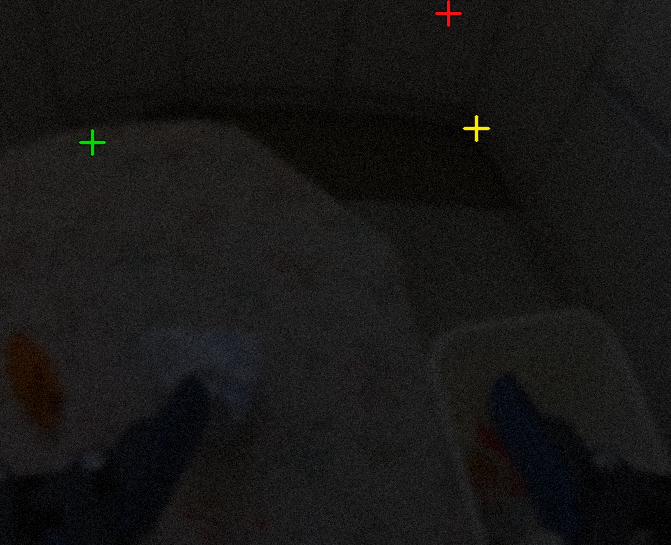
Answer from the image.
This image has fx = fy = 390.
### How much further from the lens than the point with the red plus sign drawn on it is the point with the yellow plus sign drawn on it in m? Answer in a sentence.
From the camera, the point with the yellow plus sign drawn on it is more distant than the point with the red plus sign drawn on it by 0.289 m.

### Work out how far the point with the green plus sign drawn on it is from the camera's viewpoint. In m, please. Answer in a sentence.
The distance from the camera to the point with the green plus sign drawn on it is 0.392 m.

